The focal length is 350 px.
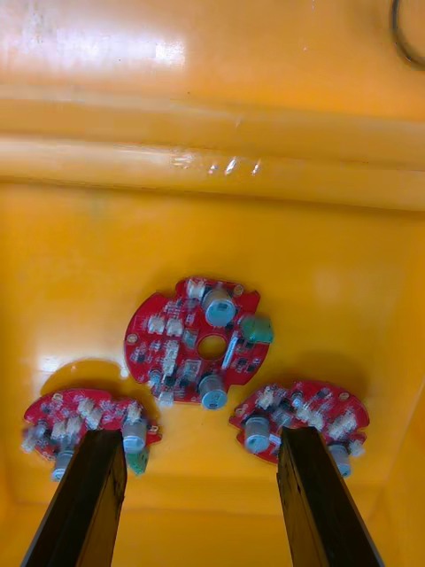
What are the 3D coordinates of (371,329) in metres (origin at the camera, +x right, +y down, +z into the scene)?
(0.106, 0.034, 0.219)

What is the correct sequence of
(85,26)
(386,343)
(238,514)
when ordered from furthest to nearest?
(238,514) > (386,343) > (85,26)

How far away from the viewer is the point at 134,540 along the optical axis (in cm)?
27.1

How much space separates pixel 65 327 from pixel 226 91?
164mm

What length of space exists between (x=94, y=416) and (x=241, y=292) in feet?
0.416

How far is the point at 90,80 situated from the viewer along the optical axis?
16.8 centimetres

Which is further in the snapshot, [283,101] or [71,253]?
[71,253]

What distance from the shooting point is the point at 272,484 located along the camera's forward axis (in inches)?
10.82

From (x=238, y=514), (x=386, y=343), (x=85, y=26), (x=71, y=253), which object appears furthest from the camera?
(x=238, y=514)

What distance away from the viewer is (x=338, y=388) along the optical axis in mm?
218

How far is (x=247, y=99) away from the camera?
0.172m

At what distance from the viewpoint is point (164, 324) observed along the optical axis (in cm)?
20.2

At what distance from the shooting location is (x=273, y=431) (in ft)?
0.784

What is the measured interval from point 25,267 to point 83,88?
0.104 m

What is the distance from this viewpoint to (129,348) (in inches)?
8.28

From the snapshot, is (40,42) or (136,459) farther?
(136,459)

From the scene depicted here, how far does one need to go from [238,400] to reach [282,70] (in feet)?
0.653

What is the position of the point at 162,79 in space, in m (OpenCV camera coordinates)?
(-0.020, -0.095, 0.168)

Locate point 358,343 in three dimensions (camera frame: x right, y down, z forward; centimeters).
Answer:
(9.9, 4.4, 22.3)

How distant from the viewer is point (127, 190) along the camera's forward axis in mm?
183

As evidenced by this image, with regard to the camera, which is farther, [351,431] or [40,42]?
[351,431]

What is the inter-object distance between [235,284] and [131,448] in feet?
0.427

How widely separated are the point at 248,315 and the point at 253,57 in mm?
136
